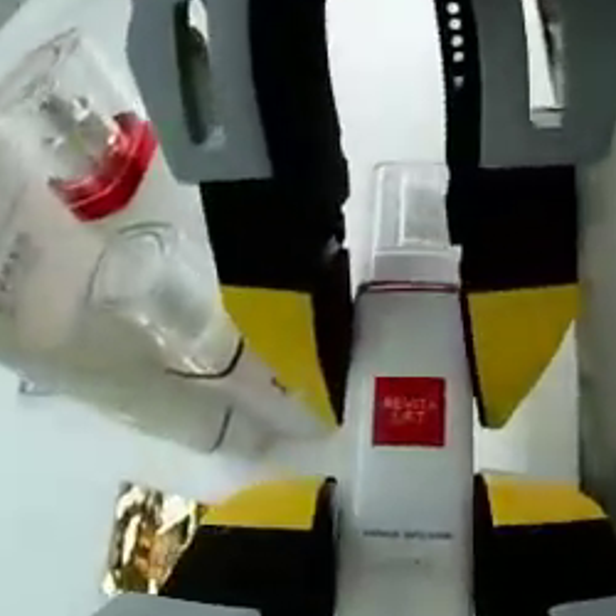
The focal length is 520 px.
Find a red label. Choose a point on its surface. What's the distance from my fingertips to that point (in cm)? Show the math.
Where the fingertips would meet: at (373, 455), depth ≈ 12.4 cm
Red label: at (410, 405), depth ≈ 11.2 cm
Ahead = object depth - fingertip depth = 11.2 - 12.4 = -1.2 cm
Right of the fingertips ≈ 0.8 cm
Down from the fingertips ≈ -1.7 cm
Total distance = √(ahead² + right² + down²) = √((-1.2)² + 0.8² + (-1.7)²) = 2.2 cm
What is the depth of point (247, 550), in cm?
7.3
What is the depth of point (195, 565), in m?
0.067
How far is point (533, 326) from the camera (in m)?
0.094
